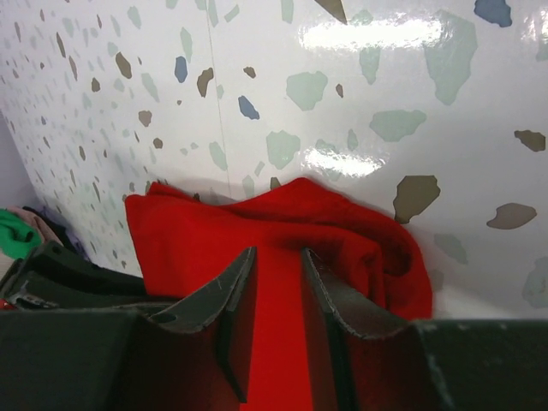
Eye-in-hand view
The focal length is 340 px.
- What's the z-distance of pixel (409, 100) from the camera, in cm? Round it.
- 12 centimeters
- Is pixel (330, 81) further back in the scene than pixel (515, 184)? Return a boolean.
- True
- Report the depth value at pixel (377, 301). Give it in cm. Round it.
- 14 centimeters
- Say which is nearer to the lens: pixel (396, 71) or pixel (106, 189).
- Pixel (396, 71)
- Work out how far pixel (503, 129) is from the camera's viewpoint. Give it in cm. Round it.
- 10 centimeters
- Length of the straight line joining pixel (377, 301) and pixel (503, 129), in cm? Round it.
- 8 centimeters
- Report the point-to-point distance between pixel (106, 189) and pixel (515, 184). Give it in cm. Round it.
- 36 centimeters
